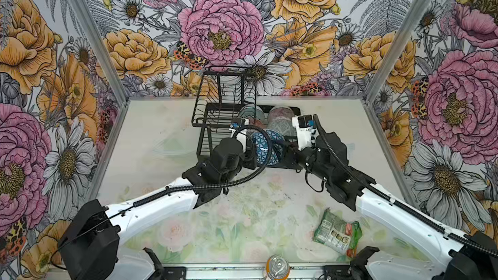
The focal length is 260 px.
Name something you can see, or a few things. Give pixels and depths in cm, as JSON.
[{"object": "green snack packet", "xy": [342, 236], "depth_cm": 80.5}]
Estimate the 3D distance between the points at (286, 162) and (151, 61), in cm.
75.3
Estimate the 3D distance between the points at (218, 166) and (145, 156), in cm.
55.5
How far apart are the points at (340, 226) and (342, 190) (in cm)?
31.4
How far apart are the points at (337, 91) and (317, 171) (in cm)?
73.5
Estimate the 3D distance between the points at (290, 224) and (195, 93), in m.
0.741
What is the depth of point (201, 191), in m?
0.560
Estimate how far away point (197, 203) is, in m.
0.577
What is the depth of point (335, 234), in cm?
80.8
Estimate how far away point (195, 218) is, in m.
0.879
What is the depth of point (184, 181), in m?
0.570
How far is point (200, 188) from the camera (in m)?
0.564
